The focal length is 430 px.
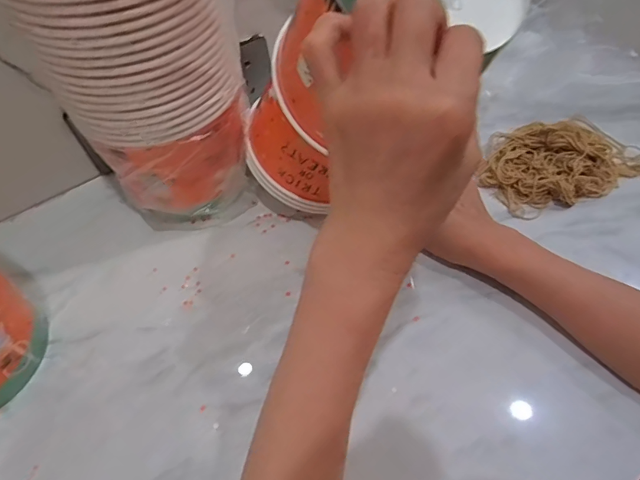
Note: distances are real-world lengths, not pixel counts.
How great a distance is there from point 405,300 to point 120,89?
1.039 feet

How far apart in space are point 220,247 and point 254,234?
0.132 ft

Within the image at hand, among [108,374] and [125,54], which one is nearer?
[125,54]

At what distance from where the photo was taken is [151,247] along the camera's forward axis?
490 millimetres

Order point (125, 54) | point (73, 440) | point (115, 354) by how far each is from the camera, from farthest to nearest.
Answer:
1. point (115, 354)
2. point (73, 440)
3. point (125, 54)

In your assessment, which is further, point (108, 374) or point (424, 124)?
point (108, 374)

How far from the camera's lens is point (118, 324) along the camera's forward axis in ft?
1.421

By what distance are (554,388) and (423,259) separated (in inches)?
6.72

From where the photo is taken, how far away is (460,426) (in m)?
0.369

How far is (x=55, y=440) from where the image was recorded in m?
0.373

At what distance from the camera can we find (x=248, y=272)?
1.526 feet

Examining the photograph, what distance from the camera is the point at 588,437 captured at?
354 millimetres

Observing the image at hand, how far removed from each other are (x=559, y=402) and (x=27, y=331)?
48.5 centimetres

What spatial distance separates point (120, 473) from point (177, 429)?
0.051m

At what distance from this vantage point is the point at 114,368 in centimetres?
40.8

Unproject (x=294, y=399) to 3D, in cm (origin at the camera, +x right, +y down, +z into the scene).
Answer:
(-1.4, 9.0, 24.4)

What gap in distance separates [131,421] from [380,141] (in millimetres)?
331

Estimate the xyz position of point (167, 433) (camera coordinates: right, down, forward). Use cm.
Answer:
(-13.1, 16.7, 37.6)

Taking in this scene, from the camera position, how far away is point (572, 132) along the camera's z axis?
0.484m

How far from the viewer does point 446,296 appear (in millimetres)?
432

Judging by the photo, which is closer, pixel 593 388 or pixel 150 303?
pixel 593 388

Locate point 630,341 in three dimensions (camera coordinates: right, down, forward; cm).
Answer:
(26.7, 8.7, 35.7)

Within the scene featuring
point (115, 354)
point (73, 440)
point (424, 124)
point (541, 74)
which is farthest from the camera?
point (541, 74)
